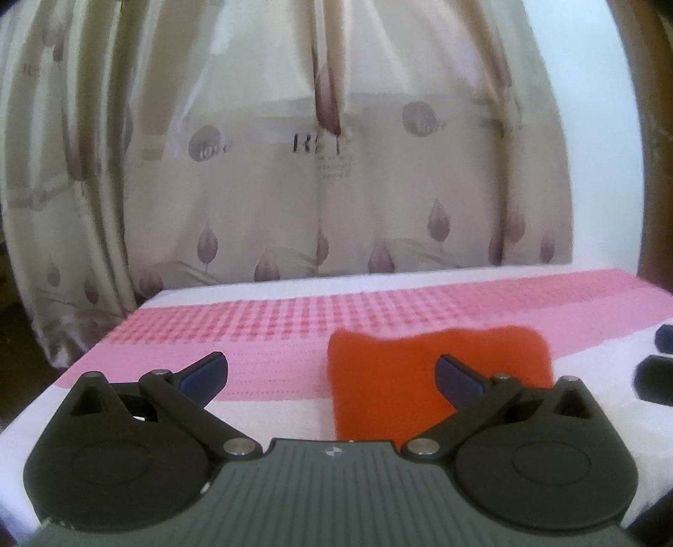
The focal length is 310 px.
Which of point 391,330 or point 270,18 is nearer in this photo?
point 391,330

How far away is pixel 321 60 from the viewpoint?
513mm

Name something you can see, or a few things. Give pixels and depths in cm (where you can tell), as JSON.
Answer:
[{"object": "patterned beige curtain", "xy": [337, 168], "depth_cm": 60.7}, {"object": "small orange-red cloth", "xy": [404, 379]}]

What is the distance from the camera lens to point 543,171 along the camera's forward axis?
617mm

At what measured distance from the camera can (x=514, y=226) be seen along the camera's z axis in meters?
0.636

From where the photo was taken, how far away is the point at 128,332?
1.475 feet

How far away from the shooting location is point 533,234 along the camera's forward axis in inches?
25.87

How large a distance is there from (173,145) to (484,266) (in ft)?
2.463

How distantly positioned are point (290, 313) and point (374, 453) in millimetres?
466

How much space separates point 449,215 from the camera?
2.184 ft

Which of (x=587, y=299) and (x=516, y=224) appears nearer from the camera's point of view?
(x=587, y=299)

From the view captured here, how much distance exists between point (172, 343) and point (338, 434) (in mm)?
305

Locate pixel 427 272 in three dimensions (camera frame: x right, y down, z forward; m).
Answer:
(0.202, -0.011, 0.679)

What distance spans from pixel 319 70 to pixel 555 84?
0.618m

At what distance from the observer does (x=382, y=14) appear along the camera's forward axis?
0.512 metres

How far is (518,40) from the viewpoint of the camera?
19.89 inches

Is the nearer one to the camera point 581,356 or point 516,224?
point 581,356

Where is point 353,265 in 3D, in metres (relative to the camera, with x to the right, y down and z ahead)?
(0.041, -0.026, 0.680)
